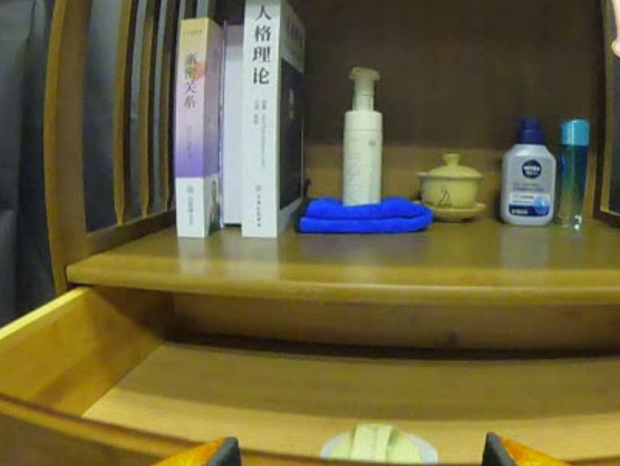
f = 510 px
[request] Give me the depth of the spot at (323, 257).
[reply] 397 millimeters
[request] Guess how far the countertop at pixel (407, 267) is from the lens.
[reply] 370 millimeters
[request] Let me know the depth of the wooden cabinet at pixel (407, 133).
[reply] 639 millimeters
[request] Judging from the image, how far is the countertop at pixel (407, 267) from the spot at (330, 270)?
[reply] 58 millimeters
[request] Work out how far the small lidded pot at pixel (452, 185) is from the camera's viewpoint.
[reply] 547 millimeters
